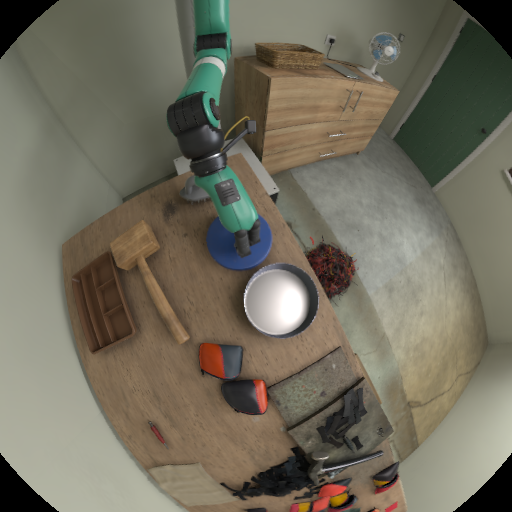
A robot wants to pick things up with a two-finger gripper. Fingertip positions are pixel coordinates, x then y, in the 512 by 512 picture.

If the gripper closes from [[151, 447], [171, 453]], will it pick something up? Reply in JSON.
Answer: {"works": false, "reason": "misses"}

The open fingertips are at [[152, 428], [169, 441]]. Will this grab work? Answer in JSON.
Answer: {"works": false, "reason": "slips"}

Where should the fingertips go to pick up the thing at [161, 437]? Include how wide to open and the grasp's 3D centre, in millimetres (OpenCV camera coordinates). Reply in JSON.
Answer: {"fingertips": [[149, 432], [170, 438]], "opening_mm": 60, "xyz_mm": [-252, 470, 310]}

